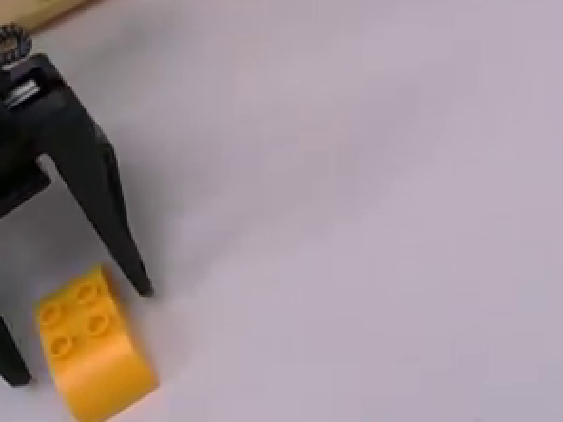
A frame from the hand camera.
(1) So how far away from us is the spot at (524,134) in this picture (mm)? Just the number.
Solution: 313
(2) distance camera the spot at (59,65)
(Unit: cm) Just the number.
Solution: 42.5
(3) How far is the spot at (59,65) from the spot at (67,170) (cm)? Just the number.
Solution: 16.5
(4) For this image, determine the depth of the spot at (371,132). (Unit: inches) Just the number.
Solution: 13.2
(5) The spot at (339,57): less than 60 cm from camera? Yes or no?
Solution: yes
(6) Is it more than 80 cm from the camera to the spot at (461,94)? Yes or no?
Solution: no
